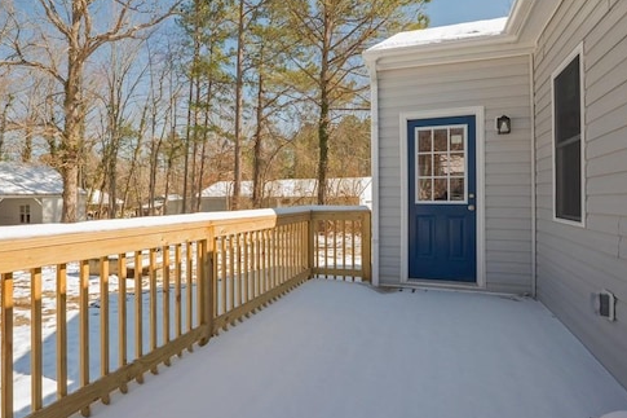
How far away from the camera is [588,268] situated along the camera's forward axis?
9.26 feet

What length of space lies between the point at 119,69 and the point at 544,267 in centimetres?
1647

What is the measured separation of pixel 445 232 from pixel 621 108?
249 centimetres

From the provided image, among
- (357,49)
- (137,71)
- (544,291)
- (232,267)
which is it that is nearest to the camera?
(232,267)

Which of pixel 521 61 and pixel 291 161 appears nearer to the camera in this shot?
pixel 521 61

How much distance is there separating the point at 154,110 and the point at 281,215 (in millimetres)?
14342

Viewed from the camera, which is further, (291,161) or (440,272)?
(291,161)

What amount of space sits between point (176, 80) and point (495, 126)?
13688 millimetres

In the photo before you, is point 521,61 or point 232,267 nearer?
point 232,267

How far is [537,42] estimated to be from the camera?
4.07m

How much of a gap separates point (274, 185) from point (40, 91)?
9204 mm

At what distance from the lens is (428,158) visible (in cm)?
464

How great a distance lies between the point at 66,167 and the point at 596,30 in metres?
10.6

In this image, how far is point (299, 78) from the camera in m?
10.6

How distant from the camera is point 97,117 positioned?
16.1 m

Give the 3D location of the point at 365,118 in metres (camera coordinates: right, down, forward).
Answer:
(1.37, -2.42, 10.94)

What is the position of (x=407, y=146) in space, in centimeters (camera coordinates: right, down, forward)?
(106, -70, 467)

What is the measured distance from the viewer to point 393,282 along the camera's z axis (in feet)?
15.6

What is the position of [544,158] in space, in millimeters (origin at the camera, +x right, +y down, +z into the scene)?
(2136, -470, 3896)

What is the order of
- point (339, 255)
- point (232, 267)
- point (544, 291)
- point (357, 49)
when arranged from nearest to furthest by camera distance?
point (232, 267), point (544, 291), point (339, 255), point (357, 49)

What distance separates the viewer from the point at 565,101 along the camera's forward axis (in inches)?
133

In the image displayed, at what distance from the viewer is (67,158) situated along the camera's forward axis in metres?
9.78

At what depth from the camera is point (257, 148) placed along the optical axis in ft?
36.8
